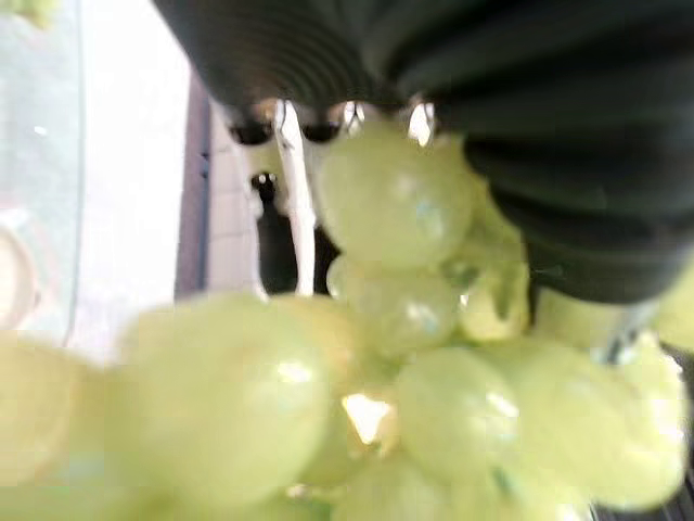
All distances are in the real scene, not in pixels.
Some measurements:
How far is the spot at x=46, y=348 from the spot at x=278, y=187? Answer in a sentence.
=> Taking depth into account, the spot at x=46, y=348 and the spot at x=278, y=187 are 8.7 cm apart.
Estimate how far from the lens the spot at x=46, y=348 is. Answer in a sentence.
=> In camera coordinates, the spot at x=46, y=348 has a depth of 6.3 cm.
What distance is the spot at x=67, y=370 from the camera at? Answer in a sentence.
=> The distance between the lens and the spot at x=67, y=370 is 5.8 cm.
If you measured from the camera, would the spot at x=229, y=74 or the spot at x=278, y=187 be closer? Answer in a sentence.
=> Out of the spot at x=229, y=74 and the spot at x=278, y=187, closest to the camera is the spot at x=229, y=74.
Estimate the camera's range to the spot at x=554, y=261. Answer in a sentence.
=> Measured from the camera, the spot at x=554, y=261 is 6.2 cm away.
